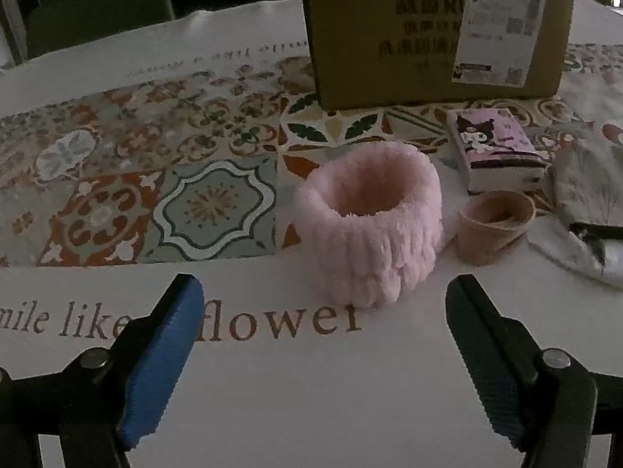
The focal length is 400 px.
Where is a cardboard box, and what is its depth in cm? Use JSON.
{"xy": [432, 9], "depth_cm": 27.9}
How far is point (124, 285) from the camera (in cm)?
21.5
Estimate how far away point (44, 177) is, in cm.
31.5
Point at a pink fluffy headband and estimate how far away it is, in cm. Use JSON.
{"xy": [371, 222], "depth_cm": 16.9}
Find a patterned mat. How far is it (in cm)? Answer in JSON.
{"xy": [103, 183], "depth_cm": 29.6}
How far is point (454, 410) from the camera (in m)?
0.145
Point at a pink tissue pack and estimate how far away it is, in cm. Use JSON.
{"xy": [499, 151], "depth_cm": 23.3}
